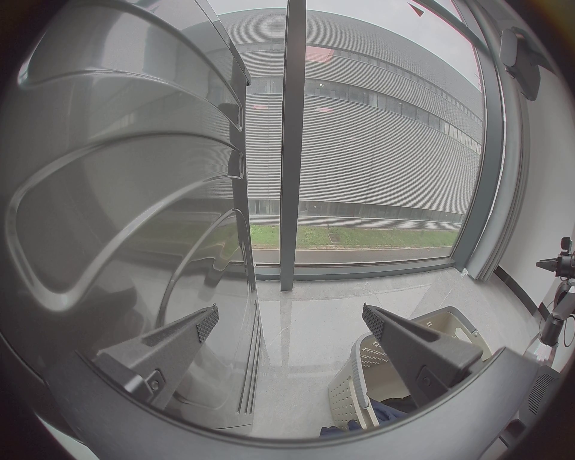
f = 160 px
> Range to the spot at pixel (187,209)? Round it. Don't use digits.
twelve centimetres
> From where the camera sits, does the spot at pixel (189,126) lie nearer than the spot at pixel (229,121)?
yep
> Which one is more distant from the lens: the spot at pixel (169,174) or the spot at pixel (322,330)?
the spot at pixel (322,330)
